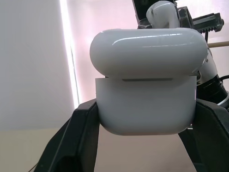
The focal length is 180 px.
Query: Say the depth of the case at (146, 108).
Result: approximately 8.8 centimetres
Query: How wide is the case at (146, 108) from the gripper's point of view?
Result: approximately 4.9 centimetres
